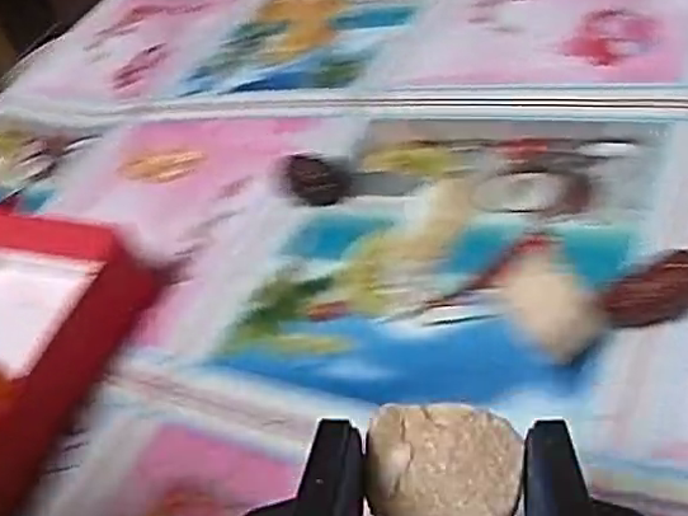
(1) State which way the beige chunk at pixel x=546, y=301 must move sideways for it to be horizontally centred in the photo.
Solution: Left.
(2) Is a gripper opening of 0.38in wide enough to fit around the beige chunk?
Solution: No.
